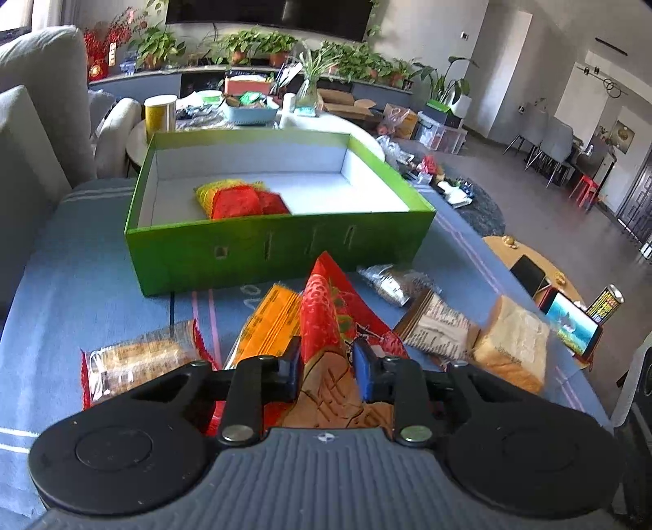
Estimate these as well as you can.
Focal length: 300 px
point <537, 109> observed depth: 2797 millimetres
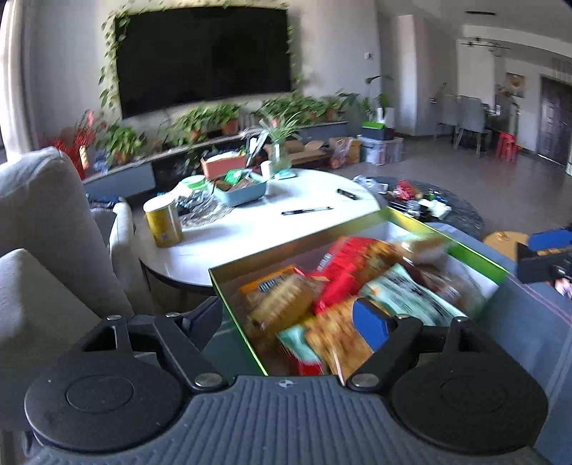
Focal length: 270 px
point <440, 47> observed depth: 3155 millimetres
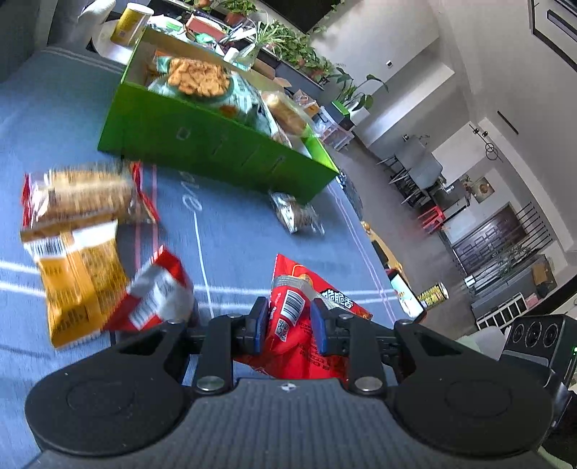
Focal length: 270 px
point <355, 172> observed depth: 2917 millimetres
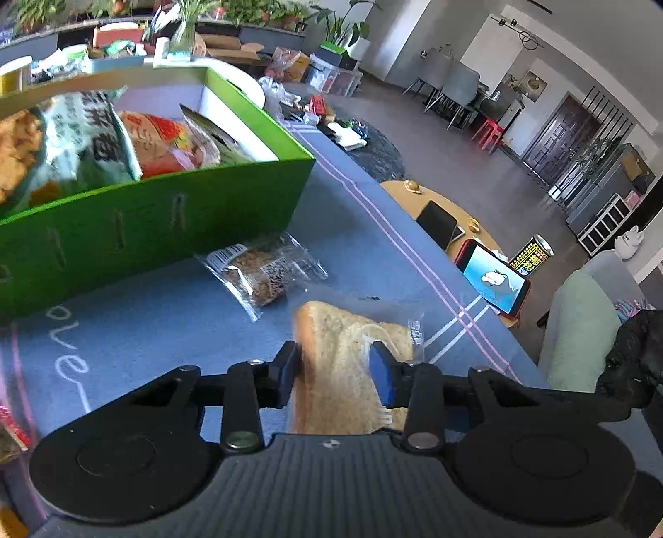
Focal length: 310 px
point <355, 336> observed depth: 150 millimetres
